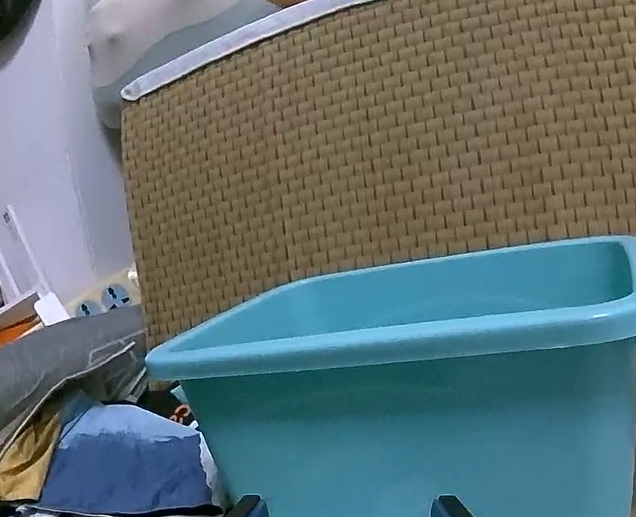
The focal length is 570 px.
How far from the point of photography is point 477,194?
0.467 m

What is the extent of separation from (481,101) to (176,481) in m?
0.390

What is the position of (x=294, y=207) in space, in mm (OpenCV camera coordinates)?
(-23, -49, 545)

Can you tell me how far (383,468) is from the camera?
0.249 meters

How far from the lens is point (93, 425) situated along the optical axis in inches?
17.45

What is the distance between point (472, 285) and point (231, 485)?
0.200 m

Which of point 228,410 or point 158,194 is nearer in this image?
point 228,410

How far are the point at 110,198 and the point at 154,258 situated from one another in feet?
0.663

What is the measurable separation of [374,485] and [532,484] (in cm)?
7.6

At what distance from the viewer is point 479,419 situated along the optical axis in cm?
22.1

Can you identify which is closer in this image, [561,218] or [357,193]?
[561,218]

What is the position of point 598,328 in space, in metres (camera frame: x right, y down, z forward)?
(0.097, 0.021, 0.181)

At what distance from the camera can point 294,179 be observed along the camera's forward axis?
544 millimetres

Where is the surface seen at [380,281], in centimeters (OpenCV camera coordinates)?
(4.4, 1.6, 40.3)

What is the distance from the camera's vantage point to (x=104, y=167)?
0.778 m

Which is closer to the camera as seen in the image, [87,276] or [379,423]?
[379,423]

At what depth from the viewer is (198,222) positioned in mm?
598

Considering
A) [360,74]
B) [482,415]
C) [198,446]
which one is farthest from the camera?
[360,74]

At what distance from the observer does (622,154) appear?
1.345 feet

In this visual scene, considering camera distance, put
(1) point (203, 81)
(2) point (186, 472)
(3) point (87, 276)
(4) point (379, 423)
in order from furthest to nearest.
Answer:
(3) point (87, 276) → (1) point (203, 81) → (2) point (186, 472) → (4) point (379, 423)

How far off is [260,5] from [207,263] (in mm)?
306

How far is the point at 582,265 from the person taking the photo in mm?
334

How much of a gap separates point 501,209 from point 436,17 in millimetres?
184
